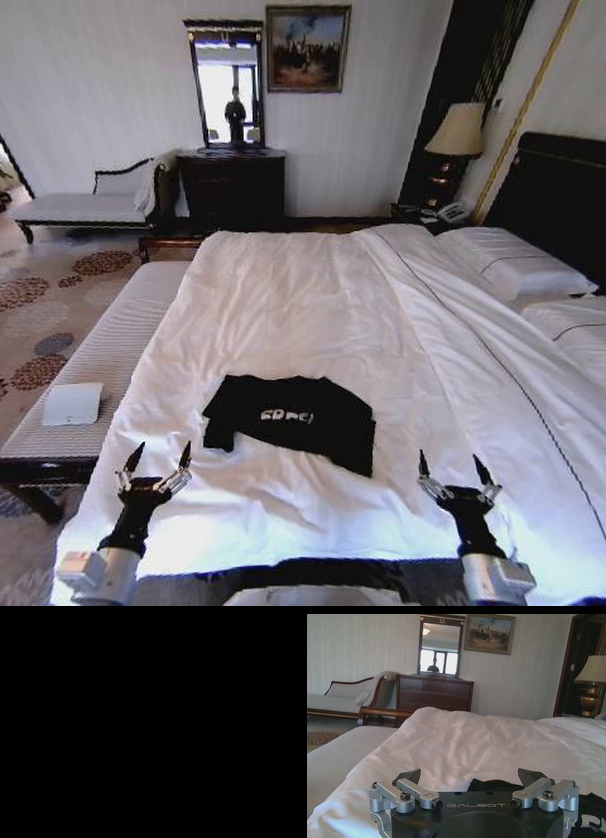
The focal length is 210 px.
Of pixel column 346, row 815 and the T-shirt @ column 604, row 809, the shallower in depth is pixel column 346, row 815.
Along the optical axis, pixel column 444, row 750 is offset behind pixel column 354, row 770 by 0.28 metres.
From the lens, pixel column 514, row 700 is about 3.71 metres away.
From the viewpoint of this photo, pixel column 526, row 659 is 3.57 metres away.
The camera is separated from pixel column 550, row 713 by 3.78 metres.
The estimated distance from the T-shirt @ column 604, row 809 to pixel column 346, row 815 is 0.53 metres.
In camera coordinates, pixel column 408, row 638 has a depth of 3.45 metres.
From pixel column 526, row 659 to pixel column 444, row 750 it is 3.24 metres.
